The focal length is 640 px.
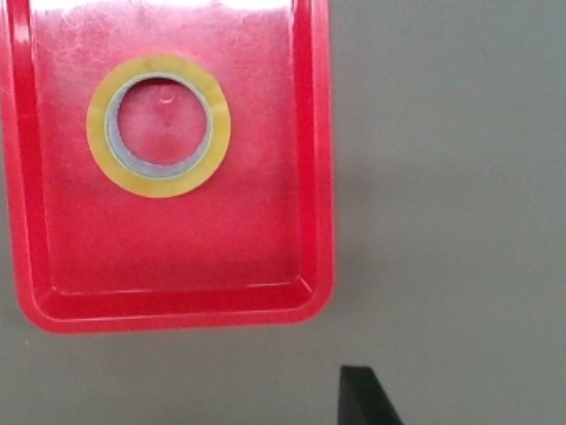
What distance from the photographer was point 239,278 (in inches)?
22.44

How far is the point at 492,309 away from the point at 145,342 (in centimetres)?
30.9

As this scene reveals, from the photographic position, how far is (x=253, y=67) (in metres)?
0.530

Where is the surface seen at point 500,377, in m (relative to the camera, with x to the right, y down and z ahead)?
(0.192, 0.146, 0.622)

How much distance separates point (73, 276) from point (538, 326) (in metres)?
0.414

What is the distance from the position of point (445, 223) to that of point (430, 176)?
0.143 ft

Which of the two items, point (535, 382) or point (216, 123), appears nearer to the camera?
point (216, 123)

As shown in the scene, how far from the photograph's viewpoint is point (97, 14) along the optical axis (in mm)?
504

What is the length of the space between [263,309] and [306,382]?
0.094m

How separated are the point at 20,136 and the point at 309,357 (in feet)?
1.037

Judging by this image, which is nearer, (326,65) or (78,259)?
(326,65)

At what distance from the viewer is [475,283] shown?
599 millimetres

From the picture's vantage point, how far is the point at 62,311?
0.536 m

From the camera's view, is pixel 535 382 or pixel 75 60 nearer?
pixel 75 60

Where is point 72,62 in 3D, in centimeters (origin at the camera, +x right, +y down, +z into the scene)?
(-17.5, -12.5, 51.0)

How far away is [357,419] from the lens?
13.7 centimetres

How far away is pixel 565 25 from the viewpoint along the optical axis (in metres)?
0.557

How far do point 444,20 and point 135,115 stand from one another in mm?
270

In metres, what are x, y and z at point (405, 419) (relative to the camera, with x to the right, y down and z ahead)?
(0.108, 0.185, 0.621)

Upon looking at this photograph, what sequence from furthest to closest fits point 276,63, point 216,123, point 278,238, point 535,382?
point 535,382 → point 278,238 → point 276,63 → point 216,123

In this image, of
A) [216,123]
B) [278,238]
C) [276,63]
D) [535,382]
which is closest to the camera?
[216,123]

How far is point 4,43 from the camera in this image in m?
0.472

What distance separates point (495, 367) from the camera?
0.620m
